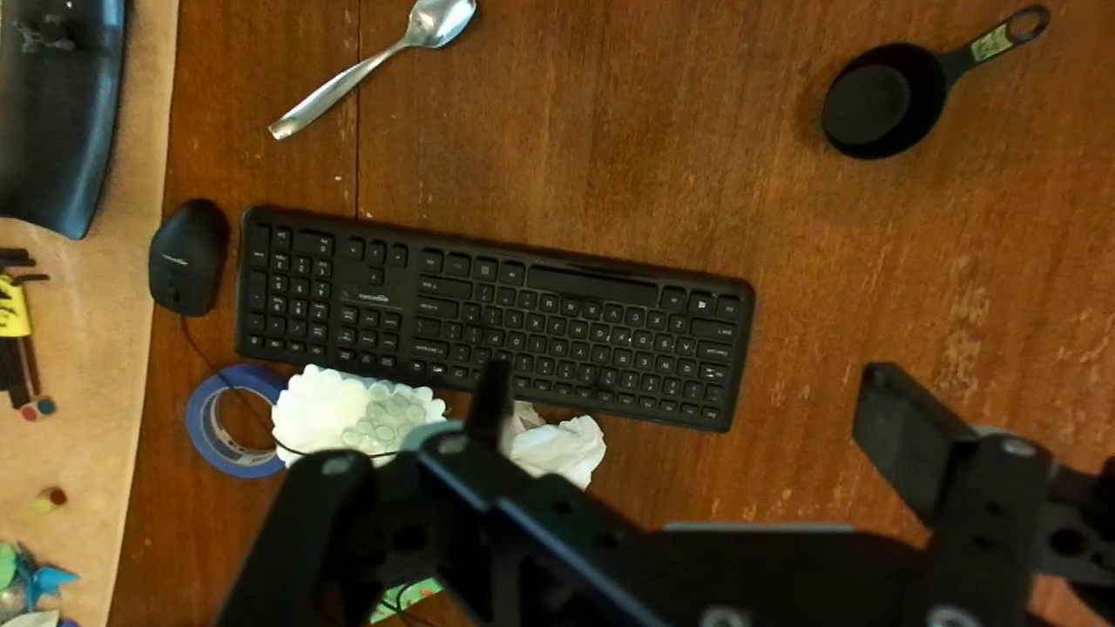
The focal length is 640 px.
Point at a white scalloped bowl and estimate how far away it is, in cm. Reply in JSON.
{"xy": [322, 404], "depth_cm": 55.9}
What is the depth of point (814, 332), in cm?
56.5
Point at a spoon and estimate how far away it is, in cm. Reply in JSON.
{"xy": [348, 83], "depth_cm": 52.8}
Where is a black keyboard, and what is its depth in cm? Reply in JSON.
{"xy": [544, 326], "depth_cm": 56.3}
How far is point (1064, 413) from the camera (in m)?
0.571
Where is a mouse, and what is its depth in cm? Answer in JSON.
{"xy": [185, 256], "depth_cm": 55.3}
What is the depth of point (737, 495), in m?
0.613
